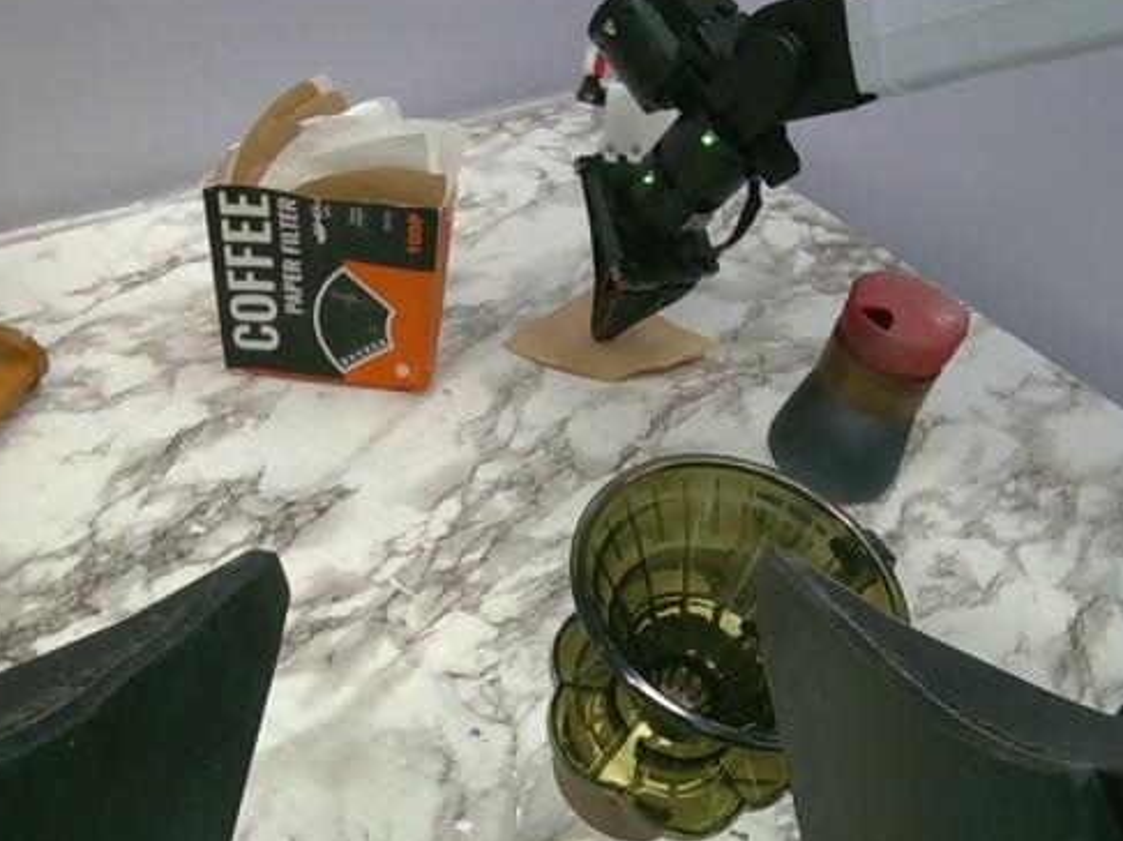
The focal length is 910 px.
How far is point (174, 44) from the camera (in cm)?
64.8
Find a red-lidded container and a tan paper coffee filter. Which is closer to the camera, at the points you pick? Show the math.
Red-lidded container: pixel (838, 436), depth ≈ 56.8 cm
Tan paper coffee filter: pixel (556, 342), depth ≈ 66.3 cm
Depths: 56.8 < 66.3
Answer: red-lidded container
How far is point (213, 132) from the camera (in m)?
0.72
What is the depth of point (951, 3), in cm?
39.6
